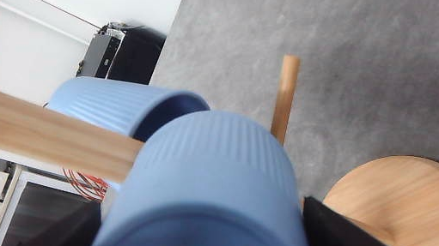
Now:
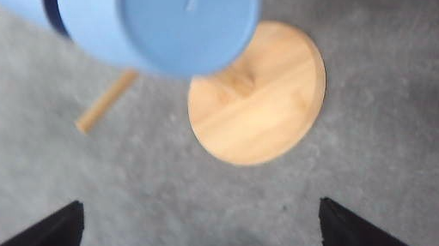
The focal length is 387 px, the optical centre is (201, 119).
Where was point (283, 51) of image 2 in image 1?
[436, 204]
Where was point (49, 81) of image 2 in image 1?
hidden
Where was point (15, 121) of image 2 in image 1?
hidden
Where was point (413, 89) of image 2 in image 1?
out of view
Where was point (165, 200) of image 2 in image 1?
out of view
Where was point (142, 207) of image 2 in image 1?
out of view
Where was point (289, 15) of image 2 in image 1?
out of view
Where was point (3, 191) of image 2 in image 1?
out of view
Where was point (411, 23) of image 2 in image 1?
out of view
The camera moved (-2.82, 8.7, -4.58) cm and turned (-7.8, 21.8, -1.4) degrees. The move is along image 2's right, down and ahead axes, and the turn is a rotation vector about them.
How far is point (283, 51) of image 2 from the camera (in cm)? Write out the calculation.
In image 1: (436, 204)
Lens distortion: small
Without the rotation = (436, 204) rotated by (7.8, -21.8, 1.4) degrees = (262, 145)
Disparity in y = 145 - 51 = 94 px
Pixels from centre = 145 - 119 = 26 px
Depth = (focal length * move down - pixels from centre * move ahead) / disparity = (387 * 8.7 - 26 * (-4.58)) / 94 = (3366.9 - (-119.08)) / 94 = 3485.98 / 94 = 37.1 cm
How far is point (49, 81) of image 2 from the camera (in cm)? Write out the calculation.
In image 1: hidden, so can't triangulate
Estimated depth ~ 63.8 cm
